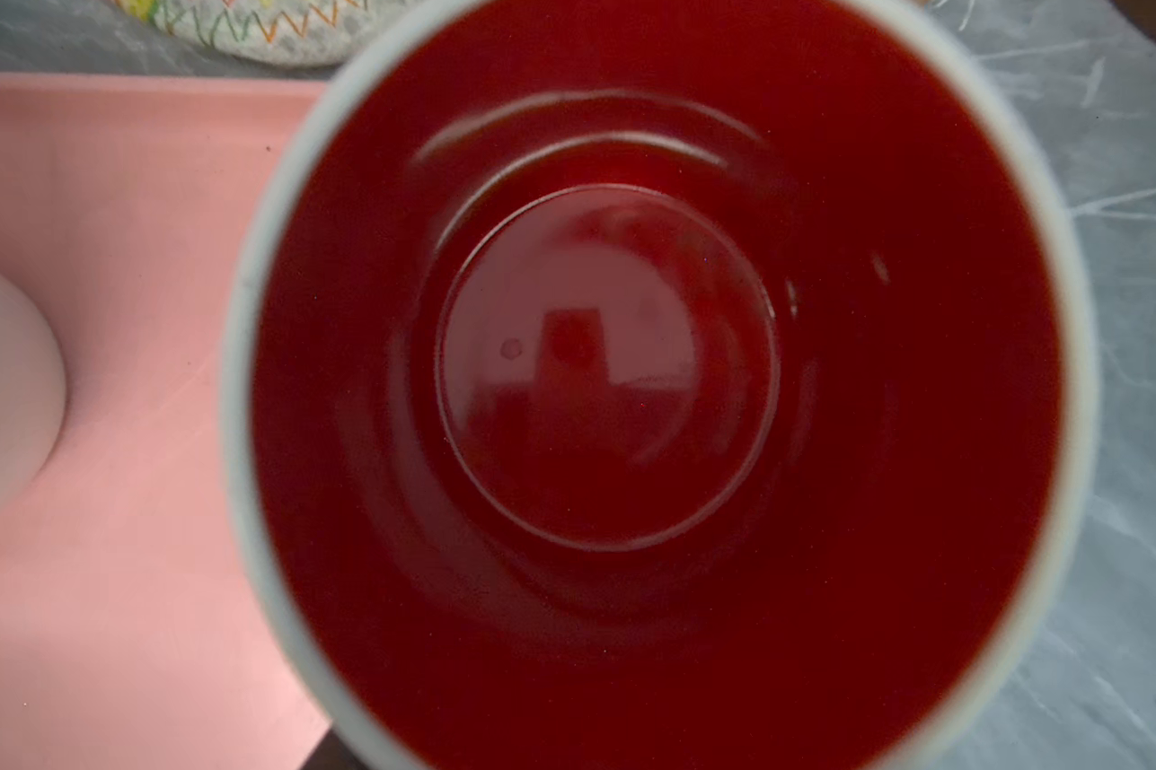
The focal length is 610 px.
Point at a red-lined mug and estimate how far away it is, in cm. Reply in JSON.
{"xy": [660, 378], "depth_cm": 12.8}
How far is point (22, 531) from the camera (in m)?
0.14
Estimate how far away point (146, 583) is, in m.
0.14
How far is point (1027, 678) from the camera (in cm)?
14.6
